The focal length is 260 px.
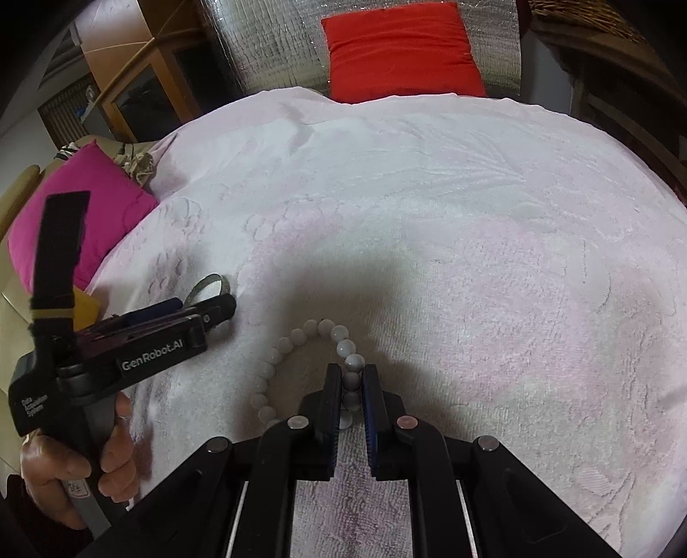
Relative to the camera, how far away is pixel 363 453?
0.108 m

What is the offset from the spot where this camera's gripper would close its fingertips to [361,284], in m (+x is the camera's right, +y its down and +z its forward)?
(0.007, -0.047, 0.030)

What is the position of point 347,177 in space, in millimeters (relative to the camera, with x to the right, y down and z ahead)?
(0, -118, 231)

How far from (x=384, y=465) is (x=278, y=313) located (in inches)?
4.86

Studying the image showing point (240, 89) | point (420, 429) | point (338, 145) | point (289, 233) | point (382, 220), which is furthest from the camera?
point (240, 89)

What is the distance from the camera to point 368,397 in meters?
0.089

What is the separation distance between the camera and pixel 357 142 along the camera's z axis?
282mm

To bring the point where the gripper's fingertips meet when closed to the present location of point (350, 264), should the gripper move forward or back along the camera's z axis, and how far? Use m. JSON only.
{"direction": "forward", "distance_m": 0.041}

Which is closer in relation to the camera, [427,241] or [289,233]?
[427,241]

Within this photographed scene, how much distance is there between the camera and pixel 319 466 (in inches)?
2.39

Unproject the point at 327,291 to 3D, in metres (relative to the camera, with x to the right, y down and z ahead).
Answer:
(-0.012, -0.007, 0.163)

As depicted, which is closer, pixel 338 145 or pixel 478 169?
pixel 478 169

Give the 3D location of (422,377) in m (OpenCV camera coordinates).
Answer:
(0.036, 0.037, 0.122)

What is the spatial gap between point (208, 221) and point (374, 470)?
11.73 inches

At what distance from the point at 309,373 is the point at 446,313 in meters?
0.081

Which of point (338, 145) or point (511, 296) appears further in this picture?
point (338, 145)

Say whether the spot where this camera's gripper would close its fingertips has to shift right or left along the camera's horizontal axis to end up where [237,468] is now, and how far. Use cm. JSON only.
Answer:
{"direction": "left", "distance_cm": 3.2}

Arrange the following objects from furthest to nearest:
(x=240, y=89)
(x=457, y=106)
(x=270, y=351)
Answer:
(x=240, y=89)
(x=457, y=106)
(x=270, y=351)

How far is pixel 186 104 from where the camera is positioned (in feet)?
1.826

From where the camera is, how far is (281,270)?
0.185 meters

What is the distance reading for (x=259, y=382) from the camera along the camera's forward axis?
14.2 centimetres

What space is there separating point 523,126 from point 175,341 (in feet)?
1.489

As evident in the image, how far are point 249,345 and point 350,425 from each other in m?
0.082

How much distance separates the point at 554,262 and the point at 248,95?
3.571 feet

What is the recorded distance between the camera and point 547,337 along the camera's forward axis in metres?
0.113

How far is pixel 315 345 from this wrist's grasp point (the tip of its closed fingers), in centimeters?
2.8

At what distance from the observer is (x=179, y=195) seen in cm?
37.6
